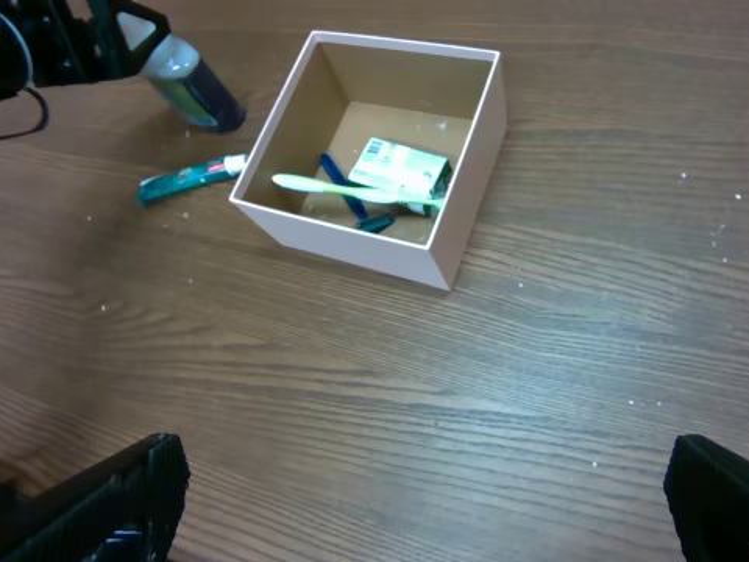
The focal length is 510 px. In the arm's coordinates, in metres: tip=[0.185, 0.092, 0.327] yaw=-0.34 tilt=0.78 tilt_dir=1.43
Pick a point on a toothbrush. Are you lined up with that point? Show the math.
Toothbrush: at (292, 181)
Going straight down, the gripper lands at: (502, 457)
Error right in the image ≈ -0.179 m
Error up in the image ≈ 0.241 m
Image right, in the arm's axes = (cos(yaw), sin(yaw)) = (cos(-0.34), sin(-0.34)) = (0.943, -0.333)
Image up, in the arm's axes = (-sin(yaw), cos(yaw)) = (0.333, 0.943)
Move = error right × image right + error up × image up = -0.179 × (0.943, -0.333) + 0.241 × (0.333, 0.943) = (-0.089, 0.287) m
New position = tip + move = (0.185, 0.092) + (-0.089, 0.287) = (0.096, 0.379) m
Distance to move = √((-0.089)² + 0.287²) = 0.300 m
Lined up (within 0.02 m)? 0.300 ≥ 0.02, so no
